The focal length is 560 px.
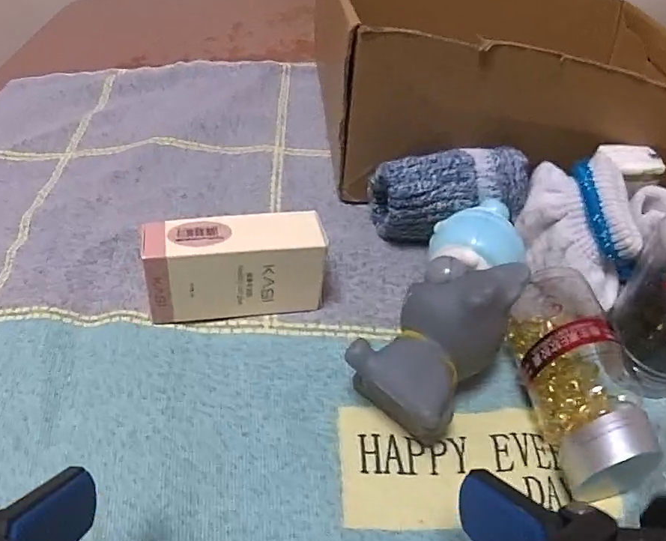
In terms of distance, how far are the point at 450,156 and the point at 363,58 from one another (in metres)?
0.06

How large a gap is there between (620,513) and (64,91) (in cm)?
48.3

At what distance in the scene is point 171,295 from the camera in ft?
0.77

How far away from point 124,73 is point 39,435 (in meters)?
0.35

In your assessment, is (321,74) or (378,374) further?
(321,74)

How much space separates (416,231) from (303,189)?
79 millimetres

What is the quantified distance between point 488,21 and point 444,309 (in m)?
0.35

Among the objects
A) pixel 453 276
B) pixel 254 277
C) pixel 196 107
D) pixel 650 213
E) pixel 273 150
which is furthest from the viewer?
pixel 196 107

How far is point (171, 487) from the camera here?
18.7 centimetres

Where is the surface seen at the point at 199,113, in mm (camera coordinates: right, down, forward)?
(-94, -116, 389)

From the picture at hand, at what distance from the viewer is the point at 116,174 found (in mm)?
327

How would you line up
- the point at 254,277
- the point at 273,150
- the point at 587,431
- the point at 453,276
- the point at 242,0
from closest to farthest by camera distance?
the point at 587,431 → the point at 453,276 → the point at 254,277 → the point at 273,150 → the point at 242,0

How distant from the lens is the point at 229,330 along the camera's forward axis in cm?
24.6

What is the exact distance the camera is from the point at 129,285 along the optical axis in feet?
0.85

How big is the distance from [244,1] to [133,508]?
24.05 inches

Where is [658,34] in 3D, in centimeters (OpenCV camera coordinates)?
(28.2, -21.0, 39.2)

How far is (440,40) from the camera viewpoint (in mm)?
250

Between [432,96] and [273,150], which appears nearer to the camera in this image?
[432,96]

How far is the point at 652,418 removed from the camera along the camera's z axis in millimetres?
229

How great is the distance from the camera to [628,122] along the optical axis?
279 millimetres

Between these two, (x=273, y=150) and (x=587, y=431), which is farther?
(x=273, y=150)

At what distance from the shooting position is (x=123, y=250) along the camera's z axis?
0.908ft

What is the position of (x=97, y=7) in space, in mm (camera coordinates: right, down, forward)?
(-289, -348, 618)
